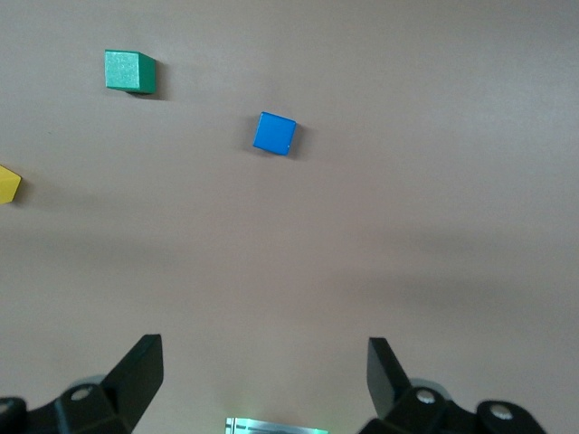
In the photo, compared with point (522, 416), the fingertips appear higher.
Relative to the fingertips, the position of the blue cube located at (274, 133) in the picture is higher.
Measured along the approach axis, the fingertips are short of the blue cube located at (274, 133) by 0.341 m.
